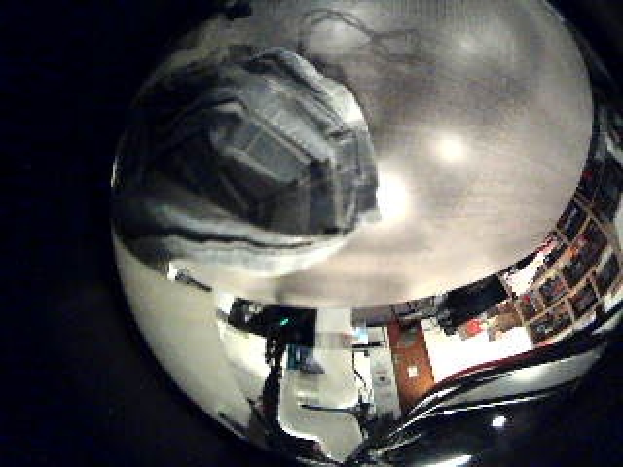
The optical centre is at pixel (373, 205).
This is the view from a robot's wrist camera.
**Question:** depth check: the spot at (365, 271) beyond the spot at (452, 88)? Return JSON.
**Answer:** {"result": true}

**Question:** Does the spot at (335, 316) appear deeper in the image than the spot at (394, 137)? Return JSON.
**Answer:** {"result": true}

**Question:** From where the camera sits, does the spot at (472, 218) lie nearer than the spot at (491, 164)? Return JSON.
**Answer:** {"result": false}

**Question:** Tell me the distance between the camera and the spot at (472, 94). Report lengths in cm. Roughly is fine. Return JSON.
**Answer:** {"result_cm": 7}

